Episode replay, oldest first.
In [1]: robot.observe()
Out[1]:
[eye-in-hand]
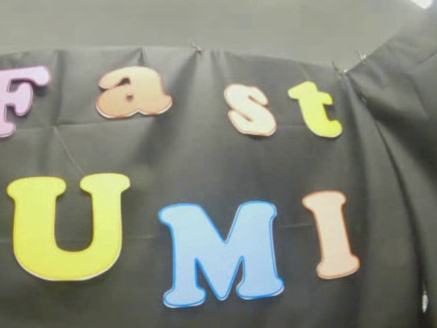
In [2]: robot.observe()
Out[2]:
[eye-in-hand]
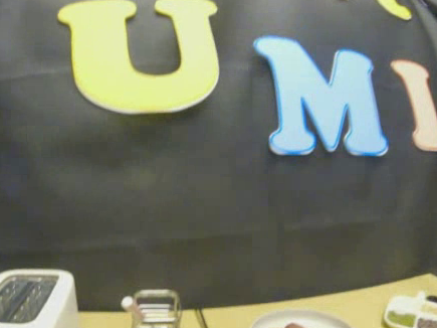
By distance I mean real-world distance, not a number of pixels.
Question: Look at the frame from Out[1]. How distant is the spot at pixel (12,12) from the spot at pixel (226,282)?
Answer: 268.3 centimeters

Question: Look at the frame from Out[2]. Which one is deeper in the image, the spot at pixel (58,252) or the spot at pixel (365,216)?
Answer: the spot at pixel (365,216)

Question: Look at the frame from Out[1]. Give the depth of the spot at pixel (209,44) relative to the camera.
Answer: 275.0 centimeters

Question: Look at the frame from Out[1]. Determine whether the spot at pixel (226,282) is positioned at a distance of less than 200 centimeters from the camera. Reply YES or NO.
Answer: YES

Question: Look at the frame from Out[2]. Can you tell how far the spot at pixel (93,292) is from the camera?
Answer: 58.1 centimeters

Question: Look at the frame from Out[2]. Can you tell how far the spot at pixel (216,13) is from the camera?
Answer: 68.8 centimeters

